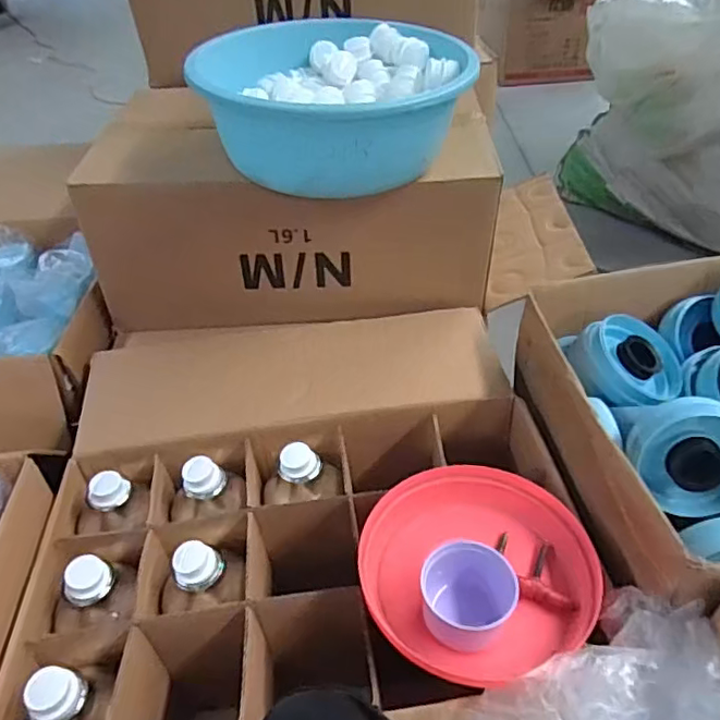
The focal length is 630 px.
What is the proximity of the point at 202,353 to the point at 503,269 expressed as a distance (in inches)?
19.58

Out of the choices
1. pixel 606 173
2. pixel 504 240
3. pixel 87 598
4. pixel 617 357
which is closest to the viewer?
pixel 87 598

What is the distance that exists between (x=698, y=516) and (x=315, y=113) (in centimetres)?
61.8

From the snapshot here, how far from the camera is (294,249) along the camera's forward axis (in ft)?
2.942

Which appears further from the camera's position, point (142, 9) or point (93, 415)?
point (142, 9)

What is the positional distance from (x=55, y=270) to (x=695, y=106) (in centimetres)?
124.3

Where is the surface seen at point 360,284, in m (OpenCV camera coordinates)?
(0.000, -0.112, 0.931)

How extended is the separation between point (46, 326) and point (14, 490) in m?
0.363

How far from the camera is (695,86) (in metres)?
1.205

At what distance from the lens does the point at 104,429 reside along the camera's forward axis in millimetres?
792

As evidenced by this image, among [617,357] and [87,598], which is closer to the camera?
[87,598]

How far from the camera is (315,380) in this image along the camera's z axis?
869mm

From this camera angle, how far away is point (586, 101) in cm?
219.0

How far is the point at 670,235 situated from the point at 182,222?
1178 mm

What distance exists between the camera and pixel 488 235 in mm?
878

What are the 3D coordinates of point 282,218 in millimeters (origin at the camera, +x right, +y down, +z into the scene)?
(-107, -196, 866)

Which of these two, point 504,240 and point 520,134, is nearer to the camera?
point 504,240

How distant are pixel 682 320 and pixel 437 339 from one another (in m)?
0.340

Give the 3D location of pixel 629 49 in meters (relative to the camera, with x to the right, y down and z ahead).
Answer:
(0.557, -0.644, 1.300)

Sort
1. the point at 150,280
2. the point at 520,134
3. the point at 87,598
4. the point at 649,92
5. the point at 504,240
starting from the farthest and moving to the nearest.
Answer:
the point at 520,134
the point at 649,92
the point at 504,240
the point at 150,280
the point at 87,598

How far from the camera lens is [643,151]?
1398mm

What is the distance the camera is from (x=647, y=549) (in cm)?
59.1

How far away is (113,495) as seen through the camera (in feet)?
2.483
